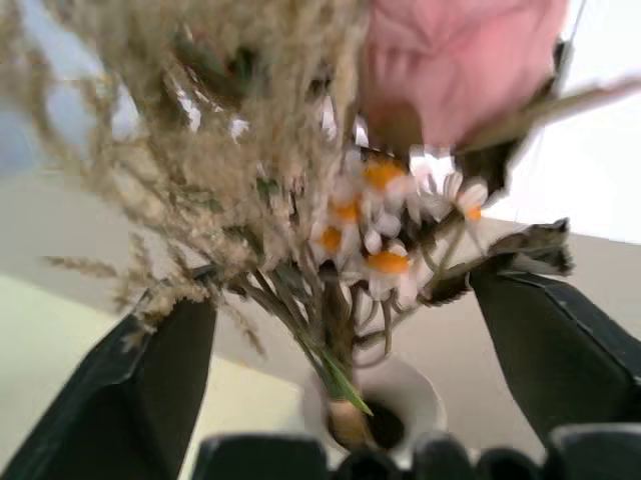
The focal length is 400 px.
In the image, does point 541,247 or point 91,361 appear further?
point 541,247

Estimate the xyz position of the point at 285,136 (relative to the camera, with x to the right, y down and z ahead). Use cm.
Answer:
(-0.5, -2.0, 7.5)

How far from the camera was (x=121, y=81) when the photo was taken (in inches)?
2.57

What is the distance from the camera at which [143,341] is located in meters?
0.07

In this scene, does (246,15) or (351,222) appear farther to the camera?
(351,222)

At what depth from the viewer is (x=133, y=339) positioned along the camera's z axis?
0.07 meters

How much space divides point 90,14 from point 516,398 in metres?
0.11

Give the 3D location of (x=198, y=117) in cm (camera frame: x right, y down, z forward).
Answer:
(-2.1, -2.2, 7.2)

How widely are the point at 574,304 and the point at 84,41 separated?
96 millimetres

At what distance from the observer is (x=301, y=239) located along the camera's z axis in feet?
0.28

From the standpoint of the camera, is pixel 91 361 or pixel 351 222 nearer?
pixel 91 361

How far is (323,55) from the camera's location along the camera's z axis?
6.9 centimetres

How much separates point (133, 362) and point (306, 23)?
6.2cm

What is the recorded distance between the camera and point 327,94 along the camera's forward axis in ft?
0.24

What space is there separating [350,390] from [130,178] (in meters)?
0.10

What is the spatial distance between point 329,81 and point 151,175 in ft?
0.12

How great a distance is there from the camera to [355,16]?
67 mm

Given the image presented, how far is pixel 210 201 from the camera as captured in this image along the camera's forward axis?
2.99 inches

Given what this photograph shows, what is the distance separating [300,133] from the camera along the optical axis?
0.07m

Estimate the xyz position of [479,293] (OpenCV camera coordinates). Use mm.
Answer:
(42, 14, 99)
